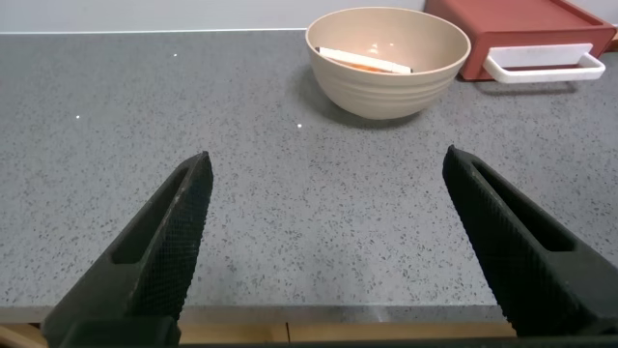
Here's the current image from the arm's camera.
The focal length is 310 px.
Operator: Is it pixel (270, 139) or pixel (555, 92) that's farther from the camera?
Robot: pixel (555, 92)
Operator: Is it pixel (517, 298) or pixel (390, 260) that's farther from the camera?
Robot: pixel (390, 260)
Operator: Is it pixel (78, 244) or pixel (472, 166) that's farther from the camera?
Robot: pixel (78, 244)
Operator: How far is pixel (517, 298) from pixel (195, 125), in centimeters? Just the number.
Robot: 40.1
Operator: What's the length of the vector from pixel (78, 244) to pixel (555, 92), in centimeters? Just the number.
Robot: 64.1
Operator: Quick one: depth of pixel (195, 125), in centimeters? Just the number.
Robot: 41.5
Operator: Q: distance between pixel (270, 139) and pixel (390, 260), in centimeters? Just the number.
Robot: 20.4
